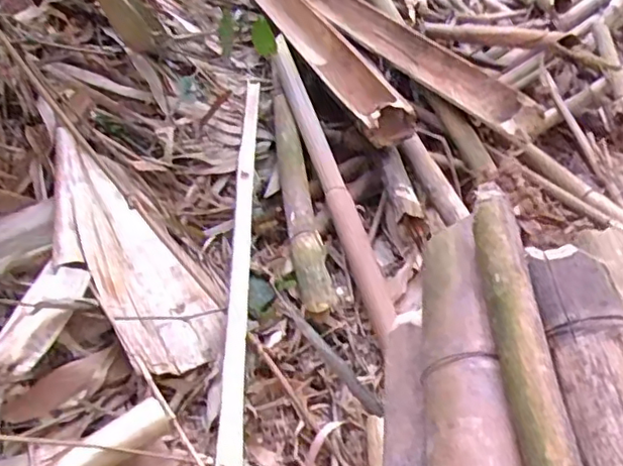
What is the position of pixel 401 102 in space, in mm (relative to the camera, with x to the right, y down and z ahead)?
(136, -198, 967)

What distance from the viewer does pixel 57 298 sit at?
738 mm

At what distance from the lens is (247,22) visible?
1356 mm

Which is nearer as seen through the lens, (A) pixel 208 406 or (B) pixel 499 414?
(B) pixel 499 414

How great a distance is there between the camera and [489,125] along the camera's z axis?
1036 millimetres

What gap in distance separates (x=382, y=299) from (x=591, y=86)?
24.52 inches

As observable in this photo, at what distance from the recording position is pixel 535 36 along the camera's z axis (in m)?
0.956

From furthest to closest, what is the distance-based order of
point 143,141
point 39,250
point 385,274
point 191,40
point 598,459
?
point 191,40 → point 143,141 → point 385,274 → point 39,250 → point 598,459

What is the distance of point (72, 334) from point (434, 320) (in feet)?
1.508

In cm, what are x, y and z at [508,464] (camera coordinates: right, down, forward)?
(14.1, 16.6, 45.8)

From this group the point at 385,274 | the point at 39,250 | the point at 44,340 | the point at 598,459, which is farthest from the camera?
the point at 385,274

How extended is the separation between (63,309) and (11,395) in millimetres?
107

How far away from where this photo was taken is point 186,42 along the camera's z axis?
1.178 metres

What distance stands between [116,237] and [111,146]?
179 millimetres

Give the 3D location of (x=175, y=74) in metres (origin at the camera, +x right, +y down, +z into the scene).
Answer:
(-0.246, -0.287, 1.148)

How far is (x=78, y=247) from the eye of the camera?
792 millimetres

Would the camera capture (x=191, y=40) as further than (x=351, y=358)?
Yes

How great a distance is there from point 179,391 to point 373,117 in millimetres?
480

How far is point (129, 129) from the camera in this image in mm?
1019

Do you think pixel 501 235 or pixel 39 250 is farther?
pixel 39 250

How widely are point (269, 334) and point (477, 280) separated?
0.327 meters

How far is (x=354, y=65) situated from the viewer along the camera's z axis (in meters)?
1.186

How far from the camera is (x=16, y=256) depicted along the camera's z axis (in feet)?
2.508
